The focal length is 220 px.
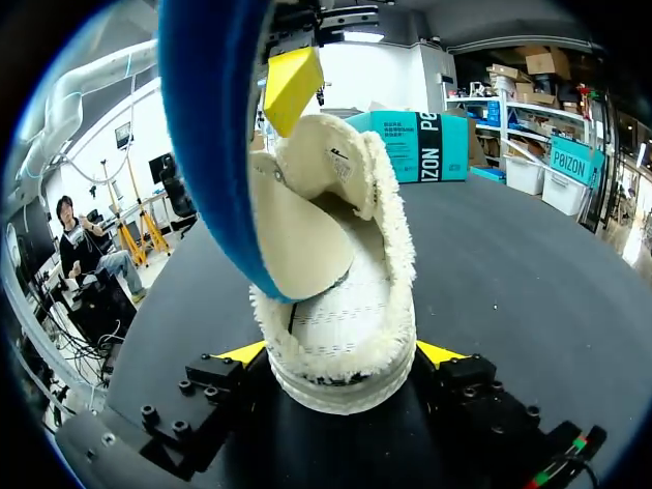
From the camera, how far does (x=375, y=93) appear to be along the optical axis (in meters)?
2.74

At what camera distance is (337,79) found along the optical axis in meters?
2.55

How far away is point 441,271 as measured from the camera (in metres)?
0.16

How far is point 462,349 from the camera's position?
9.5 cm

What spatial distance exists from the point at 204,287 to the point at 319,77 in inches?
7.69

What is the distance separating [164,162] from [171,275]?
2.57 m

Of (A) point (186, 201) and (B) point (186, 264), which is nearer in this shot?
(B) point (186, 264)

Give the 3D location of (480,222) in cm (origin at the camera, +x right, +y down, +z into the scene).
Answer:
(19.6, -3.2, 22.6)

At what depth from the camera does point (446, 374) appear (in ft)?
0.19

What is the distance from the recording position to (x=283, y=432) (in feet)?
0.23

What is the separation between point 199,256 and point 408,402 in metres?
0.27

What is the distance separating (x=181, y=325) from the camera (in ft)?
0.46

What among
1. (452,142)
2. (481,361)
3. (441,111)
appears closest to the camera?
(481,361)

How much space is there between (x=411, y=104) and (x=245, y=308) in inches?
153.79

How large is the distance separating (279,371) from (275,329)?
0.02 meters

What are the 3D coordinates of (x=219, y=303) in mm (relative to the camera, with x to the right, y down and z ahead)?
(-90, 47, 163)

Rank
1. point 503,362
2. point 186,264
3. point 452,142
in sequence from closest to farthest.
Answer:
1. point 503,362
2. point 186,264
3. point 452,142

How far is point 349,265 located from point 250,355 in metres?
0.07

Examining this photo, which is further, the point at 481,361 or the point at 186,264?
the point at 186,264

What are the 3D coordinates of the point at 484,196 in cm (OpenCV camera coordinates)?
(28.8, -9.5, 31.5)

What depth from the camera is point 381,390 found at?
0.07m

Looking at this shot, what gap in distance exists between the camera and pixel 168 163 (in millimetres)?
1895
